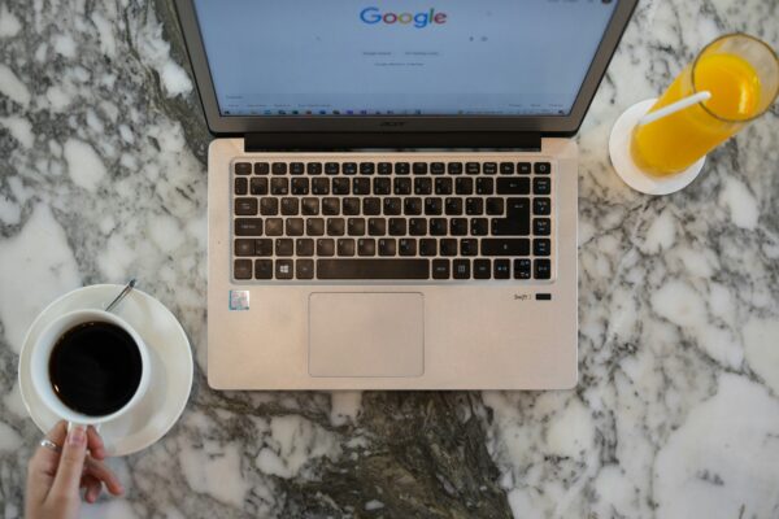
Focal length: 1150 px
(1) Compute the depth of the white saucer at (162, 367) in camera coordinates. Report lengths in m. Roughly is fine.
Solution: 1.05 metres
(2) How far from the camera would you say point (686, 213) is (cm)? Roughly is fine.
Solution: 110 centimetres
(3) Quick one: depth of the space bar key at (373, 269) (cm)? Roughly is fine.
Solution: 105 centimetres
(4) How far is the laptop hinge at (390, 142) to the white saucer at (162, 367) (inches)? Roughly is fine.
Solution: 12 inches
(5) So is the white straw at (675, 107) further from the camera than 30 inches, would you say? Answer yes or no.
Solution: yes
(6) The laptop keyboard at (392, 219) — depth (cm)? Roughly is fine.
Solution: 105 centimetres
